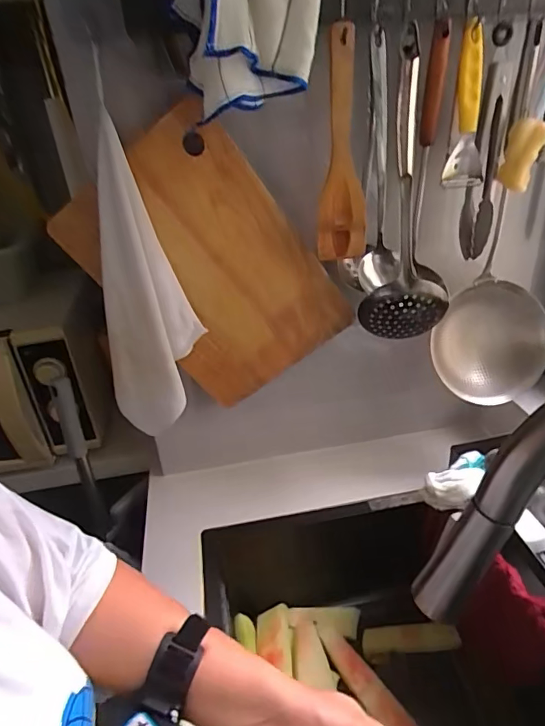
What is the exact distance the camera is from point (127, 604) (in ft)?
1.31

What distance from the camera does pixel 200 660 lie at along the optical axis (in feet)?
1.24

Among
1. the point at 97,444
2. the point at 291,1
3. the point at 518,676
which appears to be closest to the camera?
the point at 291,1

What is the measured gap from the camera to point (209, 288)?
63.4cm

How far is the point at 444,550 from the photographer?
12.06 inches

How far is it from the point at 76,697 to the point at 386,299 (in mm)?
490

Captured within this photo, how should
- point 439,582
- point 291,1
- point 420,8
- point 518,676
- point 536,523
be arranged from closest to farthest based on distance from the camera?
point 439,582 → point 291,1 → point 420,8 → point 536,523 → point 518,676

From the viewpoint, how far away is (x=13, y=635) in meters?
0.27

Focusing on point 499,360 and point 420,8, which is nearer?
point 420,8

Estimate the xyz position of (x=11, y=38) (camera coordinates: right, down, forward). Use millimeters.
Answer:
(-425, -528, 760)

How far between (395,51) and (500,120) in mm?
151

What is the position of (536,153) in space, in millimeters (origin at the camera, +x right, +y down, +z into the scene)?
(302, -240, 533)

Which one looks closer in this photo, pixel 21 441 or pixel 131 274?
pixel 131 274

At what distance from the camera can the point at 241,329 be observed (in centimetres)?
65.7

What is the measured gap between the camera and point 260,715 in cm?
36.2

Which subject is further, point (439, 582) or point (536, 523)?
point (536, 523)

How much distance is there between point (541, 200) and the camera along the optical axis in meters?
0.67

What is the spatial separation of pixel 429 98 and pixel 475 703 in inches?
30.74

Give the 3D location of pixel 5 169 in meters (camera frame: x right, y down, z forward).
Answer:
(-0.492, -0.358, 0.861)

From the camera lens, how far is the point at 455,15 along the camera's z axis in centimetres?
49.7

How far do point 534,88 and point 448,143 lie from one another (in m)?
0.11

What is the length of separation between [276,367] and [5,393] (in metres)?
0.43

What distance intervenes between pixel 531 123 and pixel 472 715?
756mm
